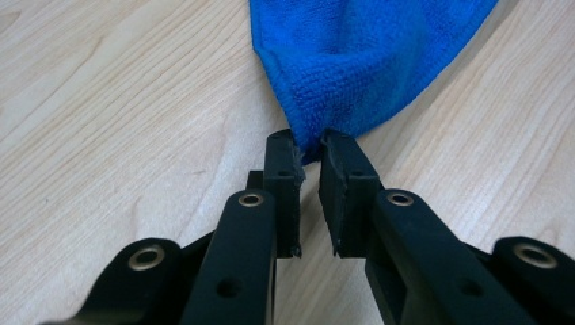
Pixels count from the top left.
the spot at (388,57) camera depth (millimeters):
110
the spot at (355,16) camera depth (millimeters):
137
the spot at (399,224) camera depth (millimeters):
67
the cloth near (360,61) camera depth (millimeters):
105
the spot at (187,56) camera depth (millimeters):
157
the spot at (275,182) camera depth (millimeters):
80
